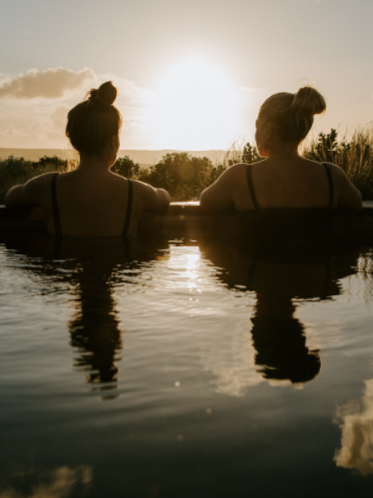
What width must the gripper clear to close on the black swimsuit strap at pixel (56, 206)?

0.02m

